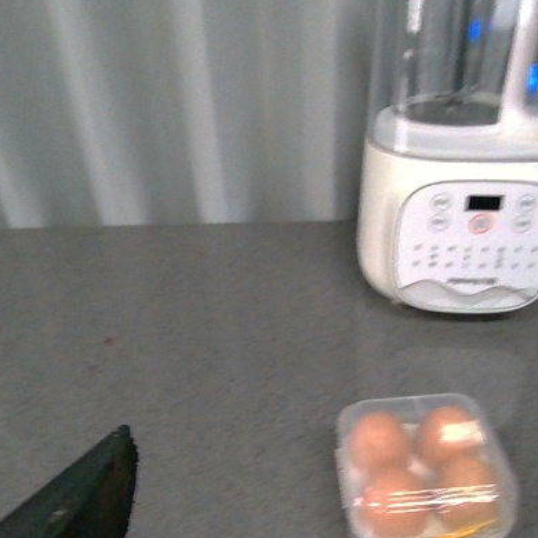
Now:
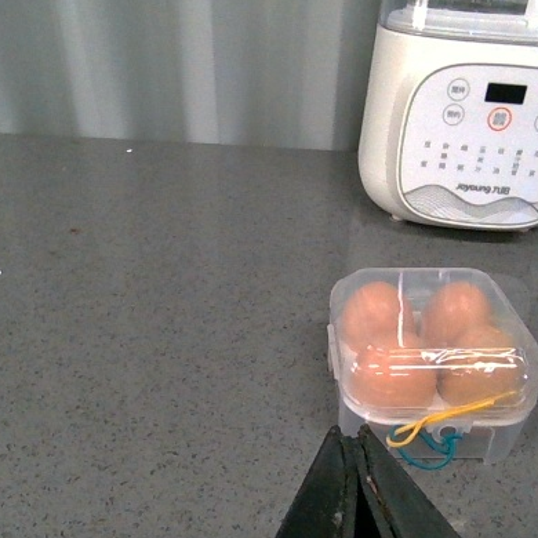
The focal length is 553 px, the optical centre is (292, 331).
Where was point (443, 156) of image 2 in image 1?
[432, 257]
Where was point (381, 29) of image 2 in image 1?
[369, 145]
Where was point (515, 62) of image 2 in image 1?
[490, 177]
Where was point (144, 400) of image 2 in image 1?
[186, 524]
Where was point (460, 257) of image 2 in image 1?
[455, 342]
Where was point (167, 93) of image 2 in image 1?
[179, 182]
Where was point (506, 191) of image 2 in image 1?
[493, 281]
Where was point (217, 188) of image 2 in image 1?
[231, 277]
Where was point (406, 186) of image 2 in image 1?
[400, 283]
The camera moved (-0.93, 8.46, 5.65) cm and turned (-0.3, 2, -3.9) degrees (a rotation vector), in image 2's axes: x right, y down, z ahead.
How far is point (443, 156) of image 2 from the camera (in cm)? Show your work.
Same point in image 1: (432, 257)
Lens distortion: small
Without the rotation = (432, 257) rotated by (0.3, -2, 3.9) degrees = (416, 264)
Parallax in y = 264 - 156 = 108 px
Pixels from centre = 264 - 331 = -67 px
Depth = (focal length * move down - pixels from centre * move ahead) / parallax = (553 * 8.46 - (-67) * 5.65) / 108 = (4678.38 - (-378.55)) / 108 = 5056.93 / 108 = 46.8 cm
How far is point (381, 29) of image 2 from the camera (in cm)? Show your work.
Same point in image 1: (369, 145)
Lens distortion: small
Without the rotation = (369, 145) rotated by (0.3, -2, 3.9) degrees = (362, 148)
Parallax in y = 148 - 29 = 119 px
Pixels from centre = 148 - 331 = -183 px
Depth = (focal length * move down - pixels from centre * move ahead) / parallax = (553 * 8.46 - (-183) * 5.65) / 119 = (4678.38 - (-1033.95)) / 119 = 5712.33 / 119 = 48.0 cm
